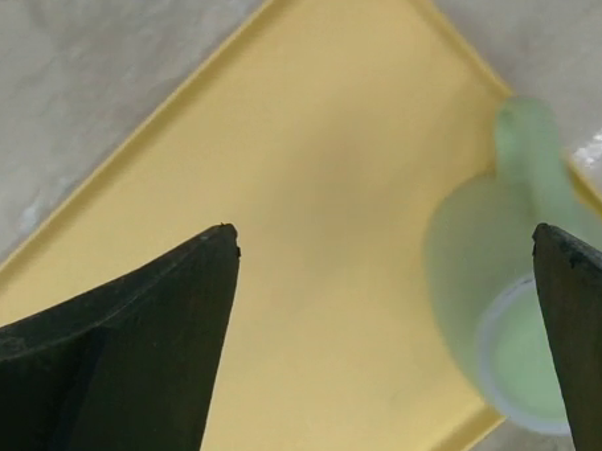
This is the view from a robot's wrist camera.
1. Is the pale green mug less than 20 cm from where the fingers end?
Yes
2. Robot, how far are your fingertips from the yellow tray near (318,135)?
About 13.3 cm from the yellow tray.
